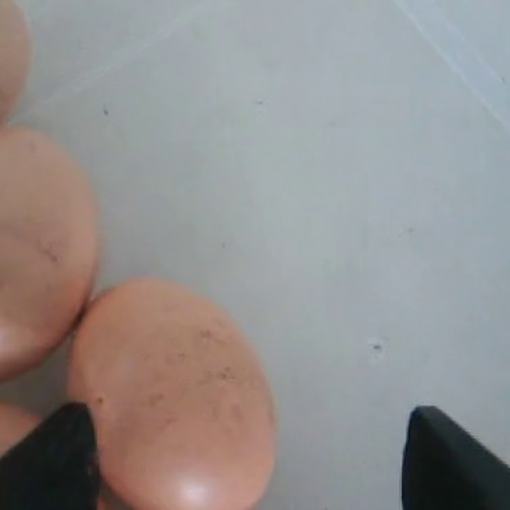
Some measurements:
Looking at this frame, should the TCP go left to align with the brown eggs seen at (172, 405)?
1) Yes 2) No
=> 1
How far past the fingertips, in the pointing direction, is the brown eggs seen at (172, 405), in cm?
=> 0.7 centimetres.
